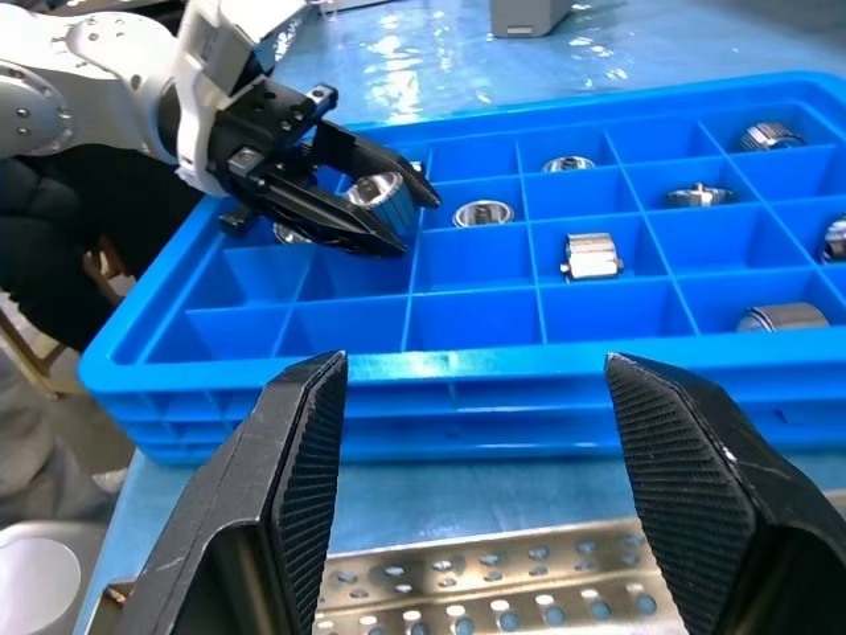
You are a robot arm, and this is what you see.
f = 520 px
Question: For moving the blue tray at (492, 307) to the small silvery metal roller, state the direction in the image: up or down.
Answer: Up.

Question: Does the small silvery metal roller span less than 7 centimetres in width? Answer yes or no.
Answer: Yes.

